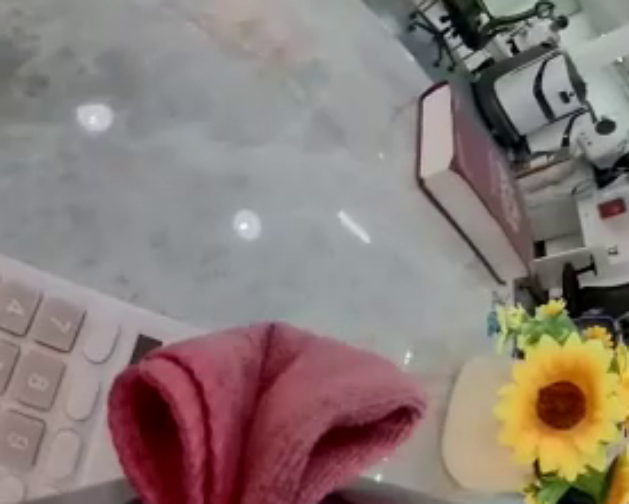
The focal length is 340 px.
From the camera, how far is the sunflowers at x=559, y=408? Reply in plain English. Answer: The camera is 22.3 cm from the sunflowers at x=559, y=408.
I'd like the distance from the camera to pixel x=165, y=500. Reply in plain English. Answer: Approximately 6.1 cm.
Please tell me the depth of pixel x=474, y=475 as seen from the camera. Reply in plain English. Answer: About 26.5 cm from the camera.
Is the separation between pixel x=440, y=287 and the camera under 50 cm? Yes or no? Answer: Yes
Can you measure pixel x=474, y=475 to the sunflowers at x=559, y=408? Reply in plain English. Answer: Approximately 10.0 cm.
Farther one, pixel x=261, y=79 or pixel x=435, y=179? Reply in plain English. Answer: Pixel x=435, y=179 sits farther back.
